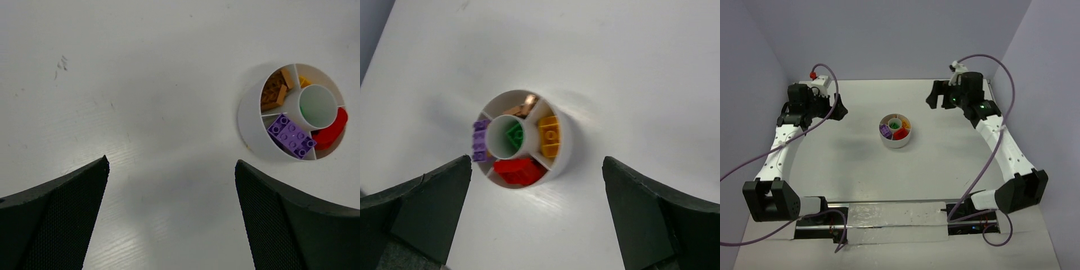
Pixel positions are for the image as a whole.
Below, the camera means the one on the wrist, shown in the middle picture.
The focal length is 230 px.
In the depth comparison of pixel column 450, row 93 and the green brick @ column 514, row 136, the closer one is the green brick @ column 514, row 136.
The range from the camera to the white dish @ column 566, row 140 is 0.326 m.
The photo places pixel column 444, row 163 at a depth of 0.499 m.
Between pixel column 706, row 1 and pixel column 483, row 43, the one that comes first in depth is pixel column 706, row 1.
Measured from the camera, the closer of pixel column 629, row 16 and pixel column 429, row 98 is pixel column 629, row 16.
Relative to the camera, pixel column 439, row 246 sits at a depth of 0.109 m.
